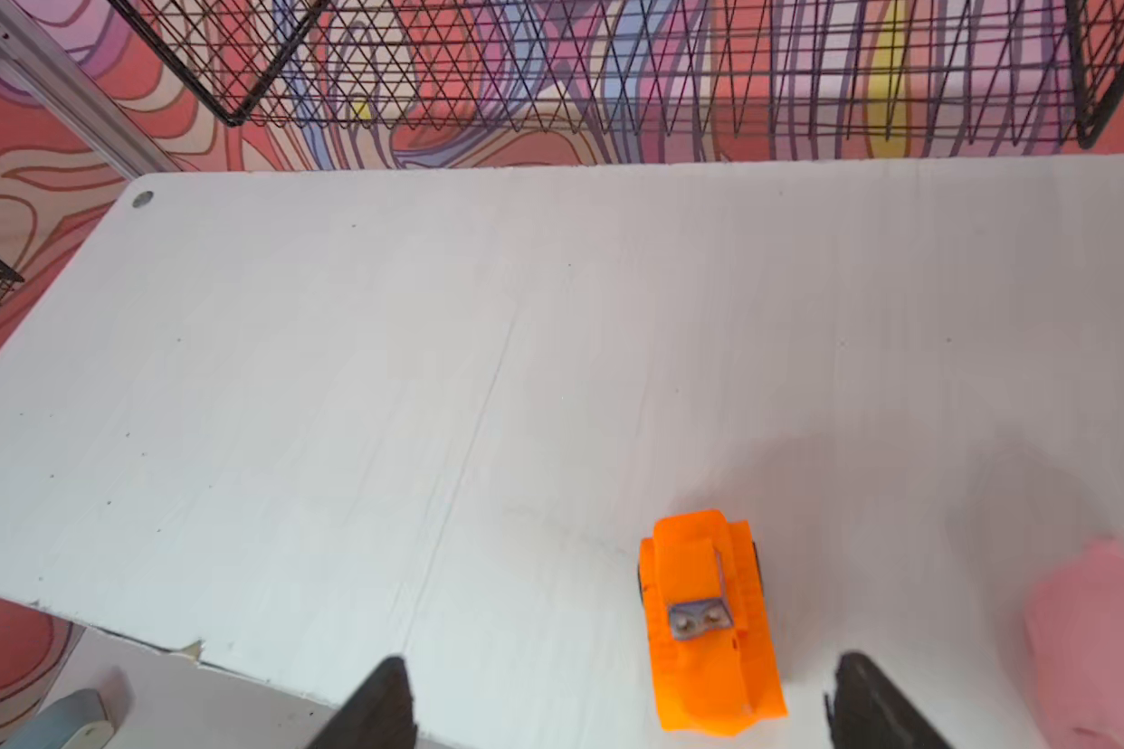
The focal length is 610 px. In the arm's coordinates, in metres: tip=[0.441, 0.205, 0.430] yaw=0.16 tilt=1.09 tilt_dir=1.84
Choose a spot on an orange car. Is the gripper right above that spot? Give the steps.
Orange car: at (710, 647)
Where the gripper would land: (671, 726)
Gap right in the image ≈ 0.011 m
Gap up in the image ≈ 0.012 m
Image right, in the arm's axes = (cos(yaw), sin(yaw)) = (cos(0.16), sin(0.16)) = (0.987, 0.159)
Image up, in the arm's axes = (-sin(yaw), cos(yaw)) = (-0.159, 0.987)
Move = gap right · image right + gap up · image up = 0.011 · (0.987, 0.159) + 0.012 · (-0.159, 0.987) = (0.009, 0.014) m
Target = tip + move = (0.441, 0.205) + (0.009, 0.014) = (0.450, 0.219) m
Length of the move = √(0.009² + 0.014²) = 0.017 m
Lined up (within 0.02 m)? 0.017 < 0.02, so yes
